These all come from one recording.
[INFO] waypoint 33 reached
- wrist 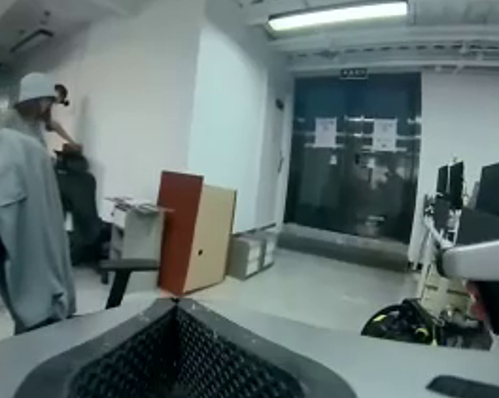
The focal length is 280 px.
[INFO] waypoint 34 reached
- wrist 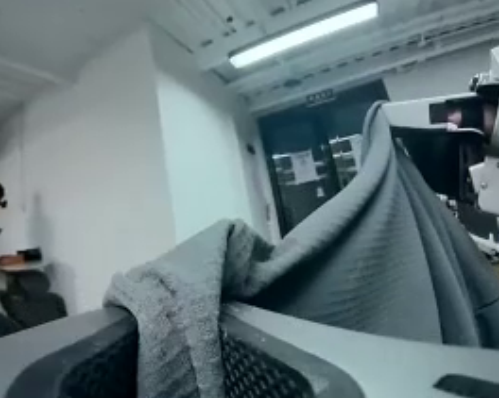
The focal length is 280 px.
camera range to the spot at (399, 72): 3.75 m
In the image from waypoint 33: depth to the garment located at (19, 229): 0.48 m
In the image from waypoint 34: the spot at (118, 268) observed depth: 2.00 m
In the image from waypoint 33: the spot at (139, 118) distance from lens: 2.56 m
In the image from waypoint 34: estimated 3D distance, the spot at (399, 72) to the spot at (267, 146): 2.19 m
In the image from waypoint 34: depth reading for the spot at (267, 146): 4.40 m
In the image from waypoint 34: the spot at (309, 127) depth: 4.21 m
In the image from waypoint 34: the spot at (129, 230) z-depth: 1.96 m
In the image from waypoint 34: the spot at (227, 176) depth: 2.75 m
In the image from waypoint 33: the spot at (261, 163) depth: 3.78 m
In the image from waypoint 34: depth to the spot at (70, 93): 2.20 m
